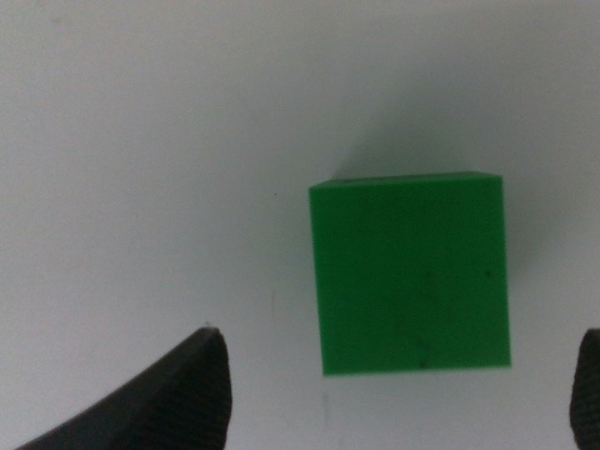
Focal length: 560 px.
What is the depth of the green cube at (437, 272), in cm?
14.7
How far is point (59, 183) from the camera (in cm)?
19.4
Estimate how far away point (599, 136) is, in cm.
18.5
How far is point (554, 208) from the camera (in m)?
0.19
